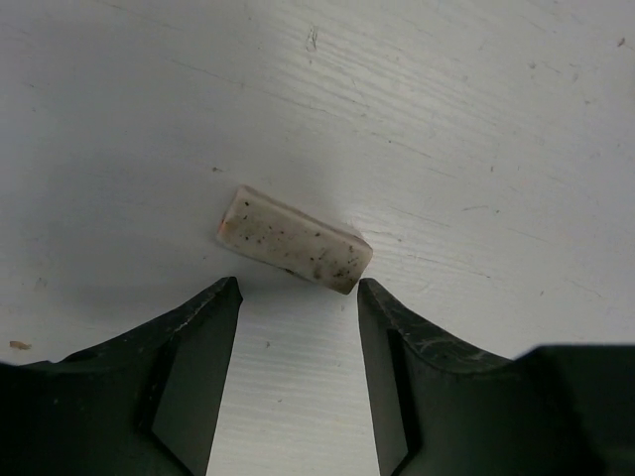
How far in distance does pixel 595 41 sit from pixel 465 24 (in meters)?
0.05

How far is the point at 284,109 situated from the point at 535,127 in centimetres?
9.5

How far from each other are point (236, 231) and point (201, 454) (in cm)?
7.0

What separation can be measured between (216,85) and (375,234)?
0.08m

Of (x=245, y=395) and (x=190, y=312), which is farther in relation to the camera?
(x=245, y=395)

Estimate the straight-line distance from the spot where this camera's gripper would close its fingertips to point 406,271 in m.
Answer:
0.05

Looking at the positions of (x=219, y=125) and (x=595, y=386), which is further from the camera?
(x=219, y=125)

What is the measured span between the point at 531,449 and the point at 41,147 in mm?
144

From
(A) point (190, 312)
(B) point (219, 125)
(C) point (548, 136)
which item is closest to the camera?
(A) point (190, 312)

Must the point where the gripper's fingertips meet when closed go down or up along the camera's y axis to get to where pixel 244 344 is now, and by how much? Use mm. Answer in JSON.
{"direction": "down", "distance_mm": 26}

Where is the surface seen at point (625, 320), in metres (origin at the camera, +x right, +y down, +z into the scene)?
(0.161, 0.040, 0.196)

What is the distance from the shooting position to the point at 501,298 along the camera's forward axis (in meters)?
0.18

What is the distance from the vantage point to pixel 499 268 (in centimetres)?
16.9

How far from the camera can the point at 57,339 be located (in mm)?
148

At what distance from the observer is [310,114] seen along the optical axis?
5.15 inches

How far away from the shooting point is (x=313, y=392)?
18.0 cm

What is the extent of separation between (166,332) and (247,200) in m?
0.06

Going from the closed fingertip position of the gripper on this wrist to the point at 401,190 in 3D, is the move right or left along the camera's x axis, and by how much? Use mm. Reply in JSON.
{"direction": "right", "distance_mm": 40}

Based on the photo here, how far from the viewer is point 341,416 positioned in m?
0.19

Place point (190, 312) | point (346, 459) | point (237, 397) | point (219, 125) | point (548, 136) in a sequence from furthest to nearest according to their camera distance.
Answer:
point (346, 459) > point (237, 397) > point (548, 136) > point (219, 125) > point (190, 312)

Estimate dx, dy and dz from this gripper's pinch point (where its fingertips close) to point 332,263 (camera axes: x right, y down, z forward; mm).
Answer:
(14, -8, 0)

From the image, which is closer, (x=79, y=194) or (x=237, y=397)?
(x=79, y=194)

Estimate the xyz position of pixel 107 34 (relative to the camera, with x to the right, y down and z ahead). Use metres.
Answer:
(-0.059, -0.061, 0.112)

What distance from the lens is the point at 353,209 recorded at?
147 mm

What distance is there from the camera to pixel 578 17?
13.3 centimetres

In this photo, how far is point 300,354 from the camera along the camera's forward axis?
0.17m

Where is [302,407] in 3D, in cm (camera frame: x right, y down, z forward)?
(-0.4, 7.8, 18.2)
